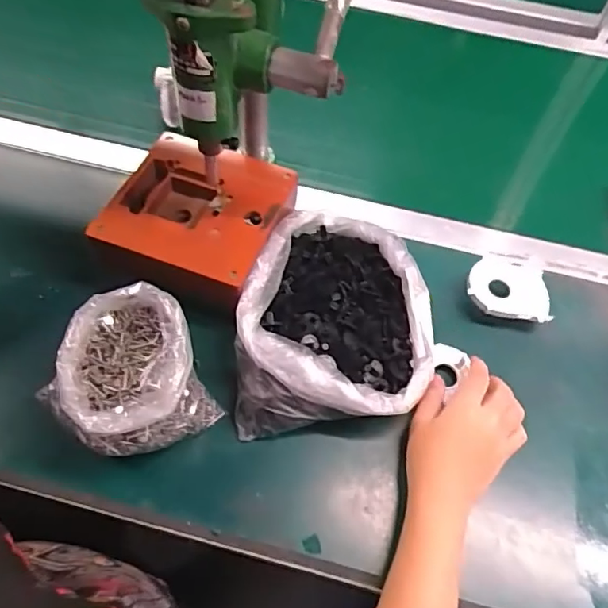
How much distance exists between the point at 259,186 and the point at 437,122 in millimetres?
674

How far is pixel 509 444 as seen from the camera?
1.438ft

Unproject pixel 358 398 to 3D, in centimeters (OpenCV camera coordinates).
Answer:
(4.4, 7.6, 43.1)

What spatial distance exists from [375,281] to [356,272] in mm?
20

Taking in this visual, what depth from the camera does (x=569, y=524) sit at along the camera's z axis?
0.445 m

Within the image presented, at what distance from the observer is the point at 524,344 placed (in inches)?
20.79

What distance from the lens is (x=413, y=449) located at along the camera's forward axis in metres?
0.442

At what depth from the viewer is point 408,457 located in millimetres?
442

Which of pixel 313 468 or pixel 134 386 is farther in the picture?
pixel 313 468

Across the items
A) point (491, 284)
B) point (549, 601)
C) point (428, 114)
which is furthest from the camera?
point (428, 114)

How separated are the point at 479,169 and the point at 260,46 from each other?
2.751 ft

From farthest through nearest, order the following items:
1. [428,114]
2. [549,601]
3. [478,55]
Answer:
[428,114]
[478,55]
[549,601]

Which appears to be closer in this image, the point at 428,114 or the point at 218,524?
the point at 218,524

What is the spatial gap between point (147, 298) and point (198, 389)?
87mm

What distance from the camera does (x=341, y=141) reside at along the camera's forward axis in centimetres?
114.4

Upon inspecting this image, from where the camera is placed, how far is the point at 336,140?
1.145 m

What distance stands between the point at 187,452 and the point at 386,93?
2.680 ft

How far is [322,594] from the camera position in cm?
58.5

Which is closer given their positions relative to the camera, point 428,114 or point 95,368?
point 95,368

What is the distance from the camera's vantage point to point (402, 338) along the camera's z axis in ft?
1.551

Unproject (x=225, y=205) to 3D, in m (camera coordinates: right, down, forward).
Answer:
(-0.075, -0.094, 0.511)

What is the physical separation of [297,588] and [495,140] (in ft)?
2.855

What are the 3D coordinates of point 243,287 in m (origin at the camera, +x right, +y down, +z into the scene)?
(-0.053, -0.014, 0.468)
